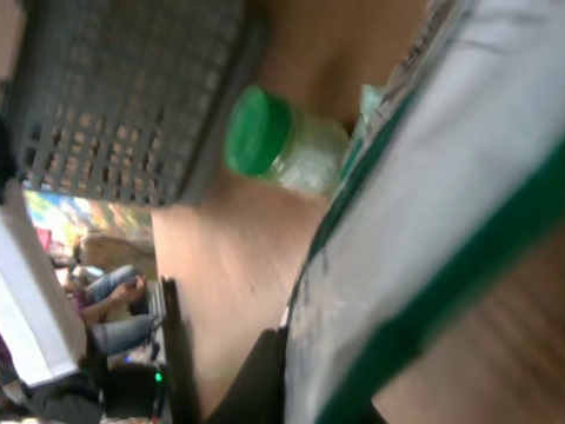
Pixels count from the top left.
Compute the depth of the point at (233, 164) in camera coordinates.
approx. 0.295 metres
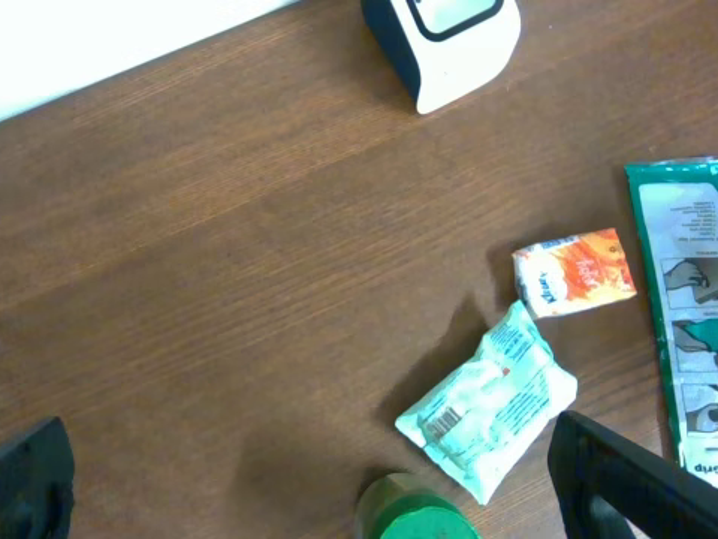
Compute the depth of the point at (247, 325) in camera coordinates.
approx. 0.369 metres
